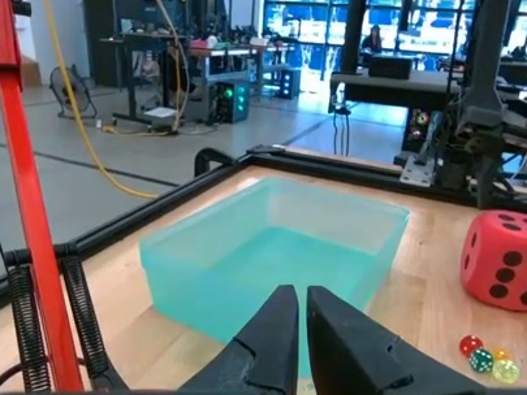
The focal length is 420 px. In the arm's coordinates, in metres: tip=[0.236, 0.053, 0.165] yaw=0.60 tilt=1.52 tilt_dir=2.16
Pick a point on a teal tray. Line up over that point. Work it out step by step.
Teal tray: at (273, 248)
Spot straight below the gripper: below the image
Error right in the image ≈ 0.017 m
Error up in the image ≈ 0.371 m
Image right, in the arm's axes = (cos(yaw), sin(yaw)) = (cos(0.60), sin(0.60)) = (0.825, 0.565)
Image up, in the arm's axes = (-sin(yaw), cos(yaw)) = (-0.565, 0.825)
Move = error right × image right + error up × image up = 0.017 × (0.825, 0.565) + 0.371 × (-0.565, 0.825) = (-0.196, 0.316) m
New position = tip + move = (0.236, 0.053) + (-0.196, 0.316) = (0.040, 0.369) m
Length of the move = √((-0.196)² + 0.316²) = 0.372 m
Lined up before the move (within 0.02 m)? 0.372 ≥ 0.02, so no
